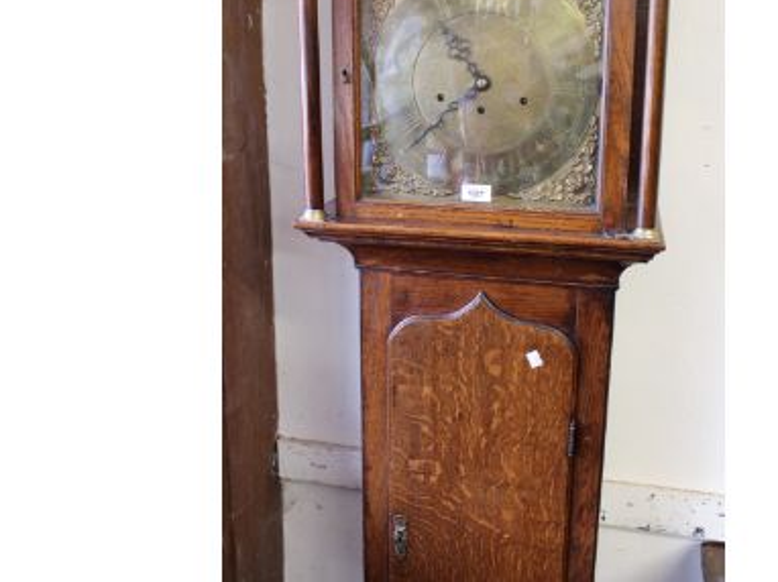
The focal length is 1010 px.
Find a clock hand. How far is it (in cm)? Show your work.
Position in the image: (445, 112)
Endpoints: (408, 147), (477, 84)
Apparent size = sqrt((477 - 408)**2 + (147 - 84)**2) = 93 px
Physical size ~ 11.2 cm
Depth = focal length * physical size / apparent size = 1010 * 11.2 / 93 = 121.6 cm
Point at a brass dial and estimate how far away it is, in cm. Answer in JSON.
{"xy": [487, 76], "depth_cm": 119.7}
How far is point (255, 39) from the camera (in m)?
1.488
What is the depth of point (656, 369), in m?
1.473
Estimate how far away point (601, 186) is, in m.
1.188
